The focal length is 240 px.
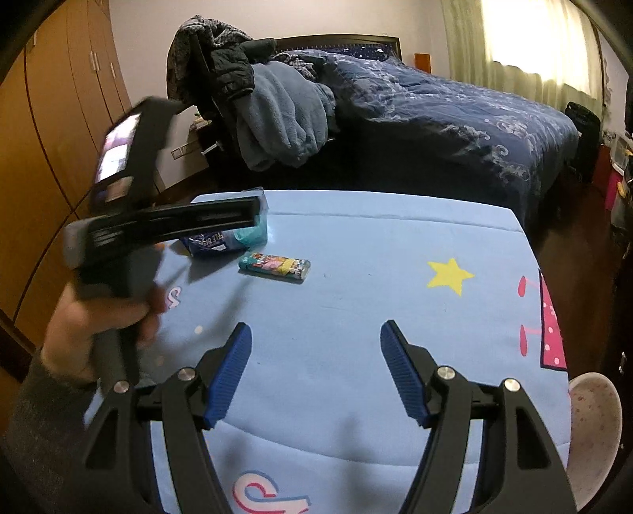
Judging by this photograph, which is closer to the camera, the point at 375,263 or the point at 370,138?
the point at 375,263

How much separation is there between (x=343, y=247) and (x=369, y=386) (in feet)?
0.500

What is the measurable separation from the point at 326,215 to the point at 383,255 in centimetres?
10.5

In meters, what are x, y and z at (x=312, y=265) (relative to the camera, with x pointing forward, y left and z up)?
(0.255, 0.005, -0.003)

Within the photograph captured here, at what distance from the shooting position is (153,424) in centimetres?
14.4

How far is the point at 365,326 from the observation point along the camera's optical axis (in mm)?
195

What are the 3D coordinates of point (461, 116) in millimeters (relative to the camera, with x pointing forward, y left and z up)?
(444, -357, 364)

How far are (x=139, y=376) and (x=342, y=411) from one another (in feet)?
0.521

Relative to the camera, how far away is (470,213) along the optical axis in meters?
0.276

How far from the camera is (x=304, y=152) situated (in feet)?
2.174

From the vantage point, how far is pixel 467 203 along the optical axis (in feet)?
0.961

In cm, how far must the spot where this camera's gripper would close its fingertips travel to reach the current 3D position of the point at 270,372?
8.0

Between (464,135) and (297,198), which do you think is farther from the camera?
(464,135)

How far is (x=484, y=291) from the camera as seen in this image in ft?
0.632

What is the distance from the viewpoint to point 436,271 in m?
0.222

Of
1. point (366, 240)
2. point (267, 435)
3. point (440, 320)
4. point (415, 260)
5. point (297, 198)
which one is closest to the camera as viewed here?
point (267, 435)

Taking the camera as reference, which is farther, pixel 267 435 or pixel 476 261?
pixel 476 261

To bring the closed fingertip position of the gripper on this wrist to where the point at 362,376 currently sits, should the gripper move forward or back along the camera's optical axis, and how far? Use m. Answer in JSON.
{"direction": "forward", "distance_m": 0.035}

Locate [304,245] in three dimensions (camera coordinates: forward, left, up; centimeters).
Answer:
(27.9, 1.6, 2.0)

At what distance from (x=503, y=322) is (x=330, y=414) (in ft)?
0.545

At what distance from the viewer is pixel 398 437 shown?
0.413 feet

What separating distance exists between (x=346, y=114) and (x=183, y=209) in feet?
2.439

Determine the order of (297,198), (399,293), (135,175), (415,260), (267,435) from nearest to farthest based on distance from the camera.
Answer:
(135,175), (267,435), (399,293), (415,260), (297,198)

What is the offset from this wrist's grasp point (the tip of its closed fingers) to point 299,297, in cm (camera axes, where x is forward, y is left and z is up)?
(9.8, 1.8, 0.4)

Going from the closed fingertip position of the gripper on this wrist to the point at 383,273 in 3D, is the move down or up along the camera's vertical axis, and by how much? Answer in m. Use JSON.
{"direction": "up", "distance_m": 0.027}

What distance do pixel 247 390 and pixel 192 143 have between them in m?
2.119

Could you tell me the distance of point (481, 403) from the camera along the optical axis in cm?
6.0
